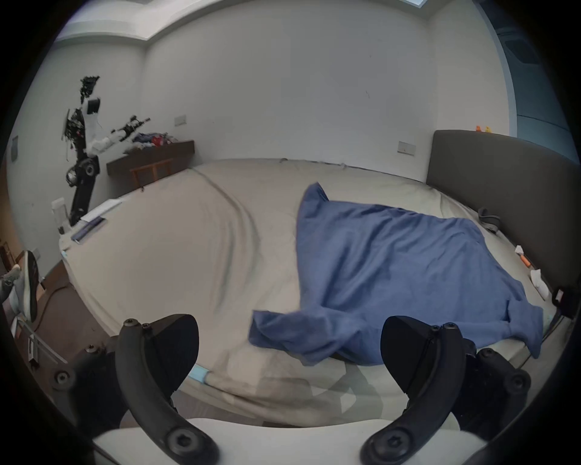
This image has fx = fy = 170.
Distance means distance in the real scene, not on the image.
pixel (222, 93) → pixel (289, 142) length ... 0.813 m
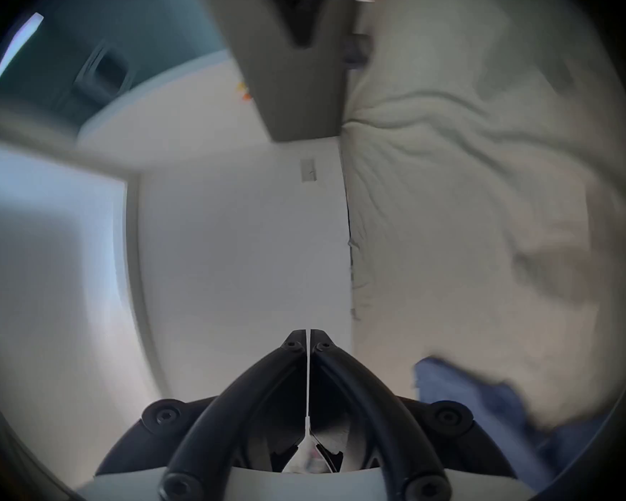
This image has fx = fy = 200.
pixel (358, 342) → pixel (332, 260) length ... 0.578 m
